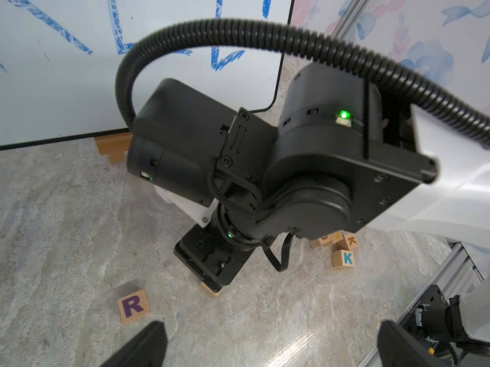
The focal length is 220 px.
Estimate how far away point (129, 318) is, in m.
0.266
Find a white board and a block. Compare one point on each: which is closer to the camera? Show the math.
White board: at (42, 51), depth ≈ 22.7 cm
Block: at (133, 303), depth ≈ 27.3 cm
Compare the depths: 22.7 < 27.3
Answer: white board
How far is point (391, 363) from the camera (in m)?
0.084
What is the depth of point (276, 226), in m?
0.135
